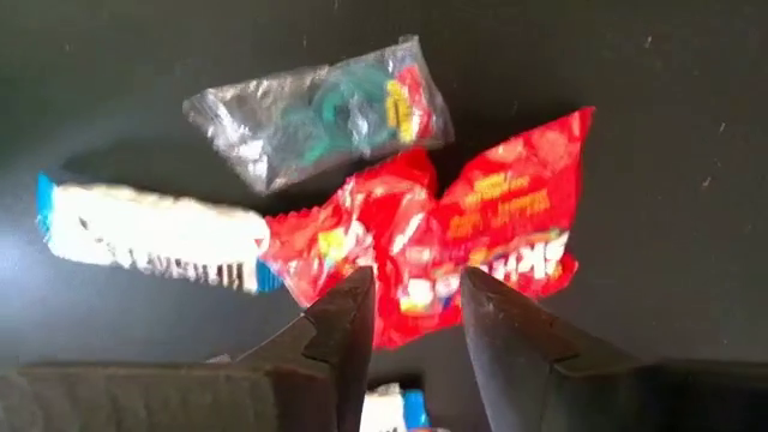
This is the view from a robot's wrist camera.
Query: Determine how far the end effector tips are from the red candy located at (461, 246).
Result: Close to 2 cm.
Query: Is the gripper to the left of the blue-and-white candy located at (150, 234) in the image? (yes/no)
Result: No.
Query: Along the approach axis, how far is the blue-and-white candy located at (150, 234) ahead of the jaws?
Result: Something like 3 cm.
